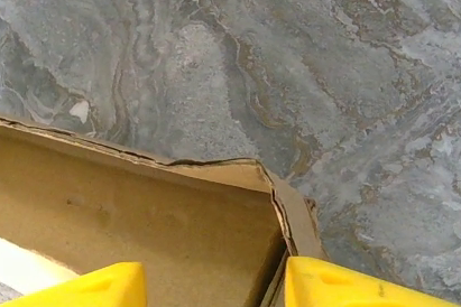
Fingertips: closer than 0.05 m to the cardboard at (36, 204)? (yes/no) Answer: No
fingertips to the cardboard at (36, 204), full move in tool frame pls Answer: 0.067 m to the left, 0.029 m down, 0.065 m forward
